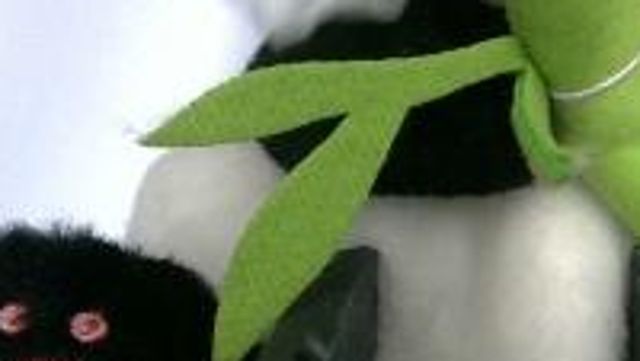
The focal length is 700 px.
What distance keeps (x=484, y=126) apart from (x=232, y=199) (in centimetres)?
3.9

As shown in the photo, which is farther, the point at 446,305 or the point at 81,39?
the point at 81,39

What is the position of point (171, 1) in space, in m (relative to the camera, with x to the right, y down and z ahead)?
(-0.048, -0.059, 0.251)

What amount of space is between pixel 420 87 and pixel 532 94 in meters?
0.015

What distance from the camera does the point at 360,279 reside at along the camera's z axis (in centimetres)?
9.3

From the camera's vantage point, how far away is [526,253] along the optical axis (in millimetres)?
95

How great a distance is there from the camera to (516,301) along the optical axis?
94 millimetres

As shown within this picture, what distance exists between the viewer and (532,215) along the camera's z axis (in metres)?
0.096

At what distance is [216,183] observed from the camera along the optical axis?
0.112 meters

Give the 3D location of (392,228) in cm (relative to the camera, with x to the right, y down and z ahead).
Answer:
(1.1, 0.7, 10.7)

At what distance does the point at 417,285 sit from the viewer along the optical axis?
4.03 inches

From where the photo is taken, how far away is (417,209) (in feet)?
0.343

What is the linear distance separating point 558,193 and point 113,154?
17.3cm

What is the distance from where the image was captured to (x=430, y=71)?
0.088 m

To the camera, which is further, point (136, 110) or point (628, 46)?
point (136, 110)

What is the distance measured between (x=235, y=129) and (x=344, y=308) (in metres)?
0.027

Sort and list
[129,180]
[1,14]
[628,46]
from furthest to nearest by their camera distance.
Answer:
[1,14] → [129,180] → [628,46]

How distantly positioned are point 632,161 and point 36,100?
0.211 metres

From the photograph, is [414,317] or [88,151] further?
[88,151]

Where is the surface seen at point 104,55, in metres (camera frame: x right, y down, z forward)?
(-0.069, -0.040, 0.251)

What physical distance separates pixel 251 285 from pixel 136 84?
6.65 inches

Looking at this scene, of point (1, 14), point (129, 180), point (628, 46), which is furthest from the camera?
point (1, 14)

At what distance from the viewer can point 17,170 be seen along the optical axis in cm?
24.4
